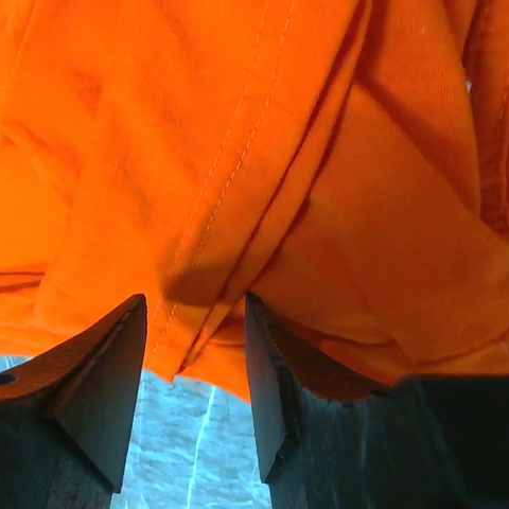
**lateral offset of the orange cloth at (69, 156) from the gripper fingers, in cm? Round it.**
left: 5 cm

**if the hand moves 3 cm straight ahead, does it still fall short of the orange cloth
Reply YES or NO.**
YES

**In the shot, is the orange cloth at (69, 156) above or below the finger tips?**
above

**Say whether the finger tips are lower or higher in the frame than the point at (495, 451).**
higher

